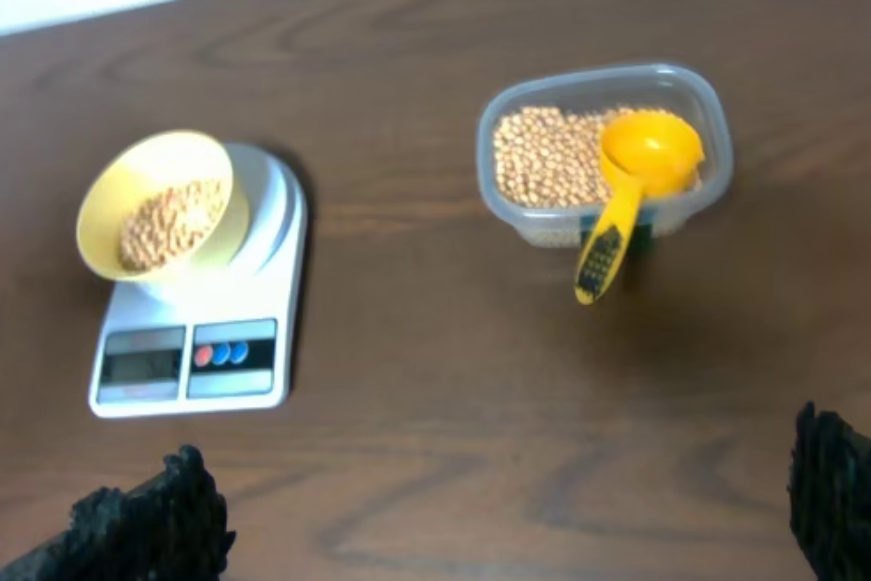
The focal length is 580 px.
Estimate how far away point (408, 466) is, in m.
0.373
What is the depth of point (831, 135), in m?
0.428
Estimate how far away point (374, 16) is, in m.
0.572
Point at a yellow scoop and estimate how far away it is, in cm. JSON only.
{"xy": [652, 153], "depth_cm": 37.2}
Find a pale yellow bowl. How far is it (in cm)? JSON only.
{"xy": [176, 158], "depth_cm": 43.5}
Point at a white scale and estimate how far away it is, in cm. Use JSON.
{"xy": [195, 335], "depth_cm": 41.9}
